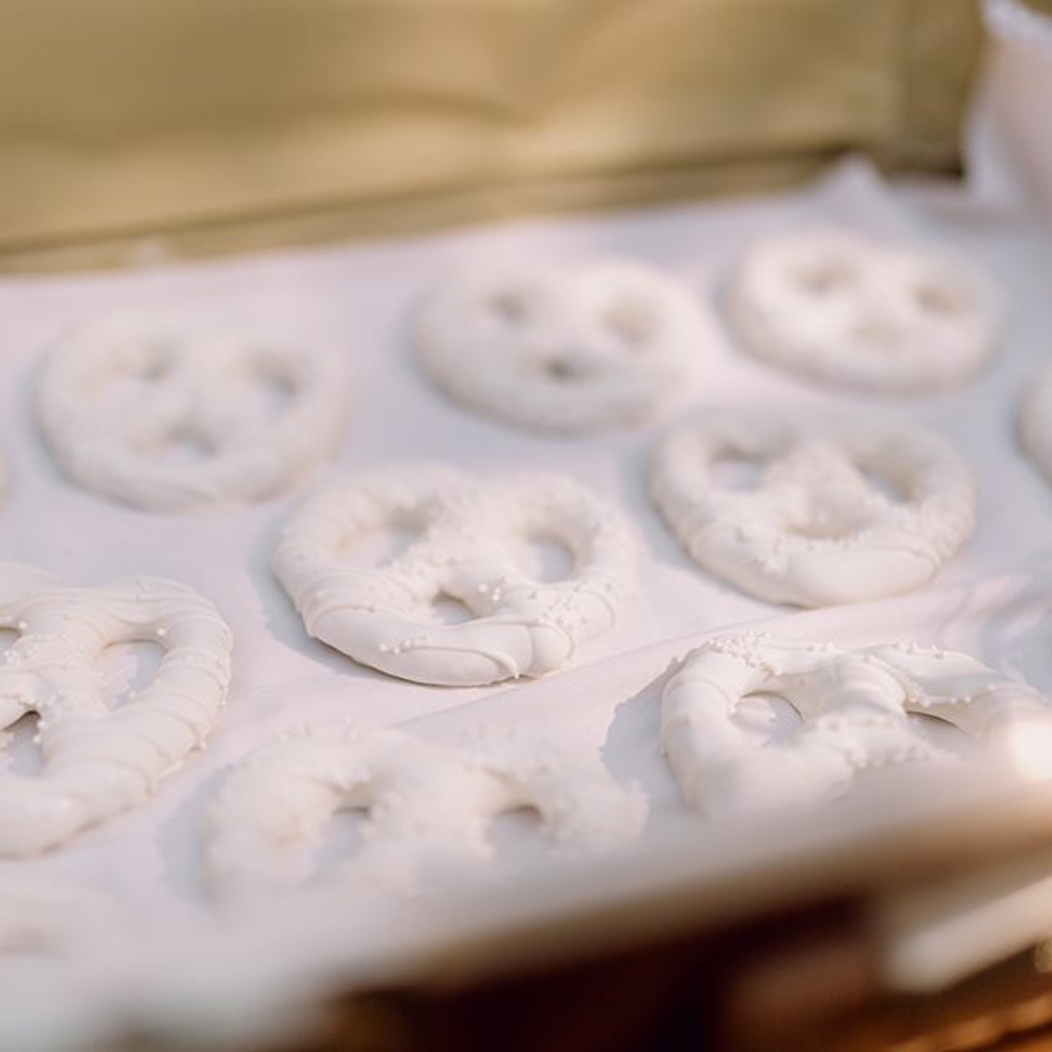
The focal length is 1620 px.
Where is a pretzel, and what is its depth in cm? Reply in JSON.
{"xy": [401, 807], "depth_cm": 27.1}
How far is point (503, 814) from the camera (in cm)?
28.6
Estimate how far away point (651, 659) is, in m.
0.312
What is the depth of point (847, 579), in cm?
32.5
